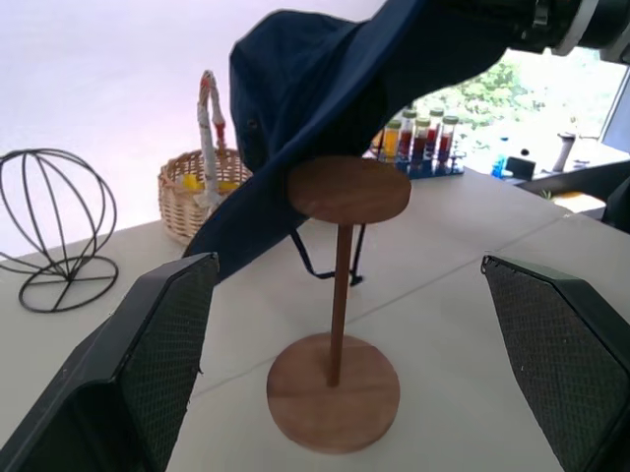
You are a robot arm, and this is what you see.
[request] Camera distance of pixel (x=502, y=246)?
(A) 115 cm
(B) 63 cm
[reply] (B) 63 cm
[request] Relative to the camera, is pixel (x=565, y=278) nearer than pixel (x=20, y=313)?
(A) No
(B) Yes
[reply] (B) Yes
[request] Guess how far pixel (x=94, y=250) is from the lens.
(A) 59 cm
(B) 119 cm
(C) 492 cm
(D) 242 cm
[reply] (A) 59 cm
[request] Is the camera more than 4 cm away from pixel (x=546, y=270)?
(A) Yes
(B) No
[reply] (A) Yes
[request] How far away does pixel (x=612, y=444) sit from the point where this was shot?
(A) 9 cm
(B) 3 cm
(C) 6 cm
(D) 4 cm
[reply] (C) 6 cm
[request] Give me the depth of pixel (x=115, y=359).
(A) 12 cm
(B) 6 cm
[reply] (B) 6 cm
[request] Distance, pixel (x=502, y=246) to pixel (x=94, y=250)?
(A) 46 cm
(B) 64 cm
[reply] (B) 64 cm
